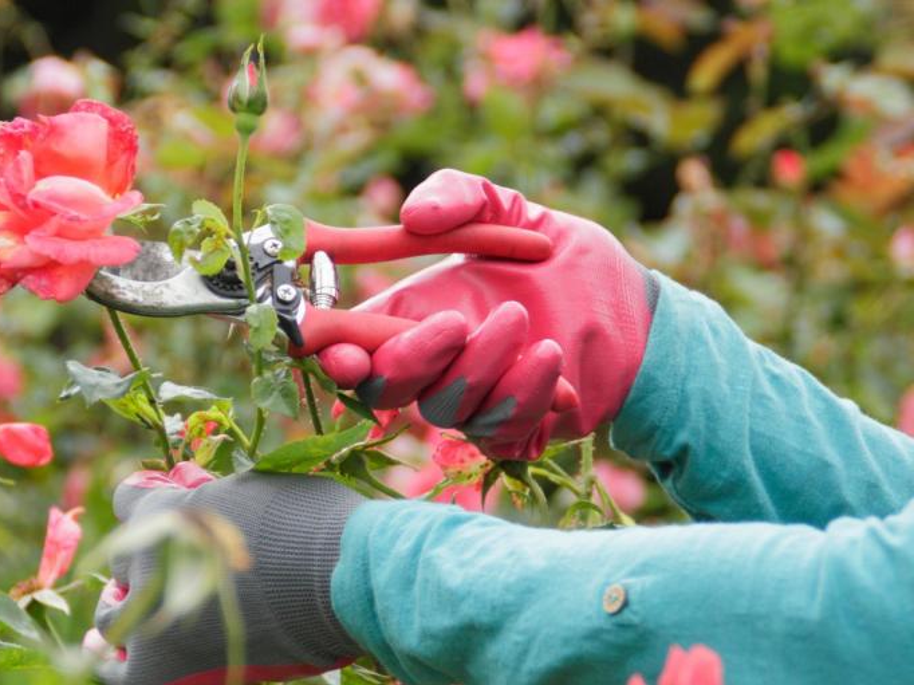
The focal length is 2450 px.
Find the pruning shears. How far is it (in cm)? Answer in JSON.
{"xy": [283, 288], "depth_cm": 104.6}
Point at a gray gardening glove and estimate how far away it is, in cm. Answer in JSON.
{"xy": [260, 590], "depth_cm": 99.1}
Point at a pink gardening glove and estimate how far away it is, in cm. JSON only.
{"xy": [507, 326], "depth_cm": 102.8}
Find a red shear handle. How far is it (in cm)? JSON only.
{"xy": [379, 334], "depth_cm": 106.0}
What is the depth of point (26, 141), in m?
0.978
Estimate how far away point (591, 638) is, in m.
0.889
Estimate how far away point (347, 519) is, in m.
0.995
